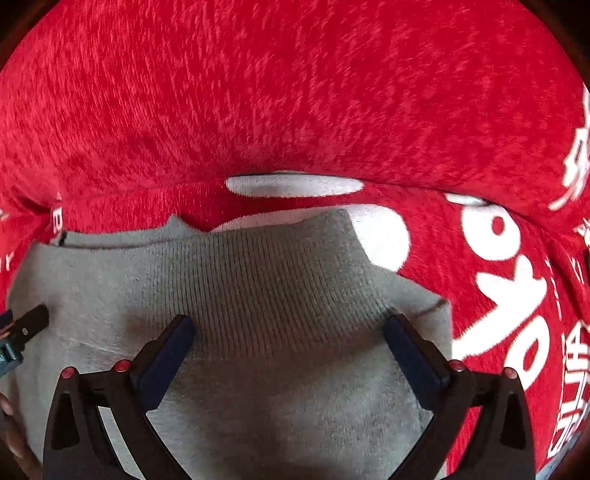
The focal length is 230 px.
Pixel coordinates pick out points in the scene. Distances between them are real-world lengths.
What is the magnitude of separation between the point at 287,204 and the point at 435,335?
0.428 ft

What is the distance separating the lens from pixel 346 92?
0.280 feet

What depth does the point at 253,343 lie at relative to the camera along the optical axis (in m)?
0.107

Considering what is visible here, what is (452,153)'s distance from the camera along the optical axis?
0.357 feet

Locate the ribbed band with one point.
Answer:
(268, 280)

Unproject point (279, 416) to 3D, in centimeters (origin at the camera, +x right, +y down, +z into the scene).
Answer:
(-0.7, 8.7, 8.9)

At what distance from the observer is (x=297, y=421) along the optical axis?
88mm

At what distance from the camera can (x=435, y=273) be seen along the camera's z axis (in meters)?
0.141

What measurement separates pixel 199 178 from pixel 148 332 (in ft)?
0.343

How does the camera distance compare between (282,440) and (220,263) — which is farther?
(220,263)

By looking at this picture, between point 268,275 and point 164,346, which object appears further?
point 268,275

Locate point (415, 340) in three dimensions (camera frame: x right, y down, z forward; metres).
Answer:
(0.052, 0.042, 0.081)

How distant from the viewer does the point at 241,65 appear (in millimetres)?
73

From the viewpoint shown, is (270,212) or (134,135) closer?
(134,135)

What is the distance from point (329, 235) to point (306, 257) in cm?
2.0

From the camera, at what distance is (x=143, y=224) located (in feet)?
0.478

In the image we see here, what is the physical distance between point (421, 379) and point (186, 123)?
0.515ft

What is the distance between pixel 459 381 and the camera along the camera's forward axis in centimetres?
5.2
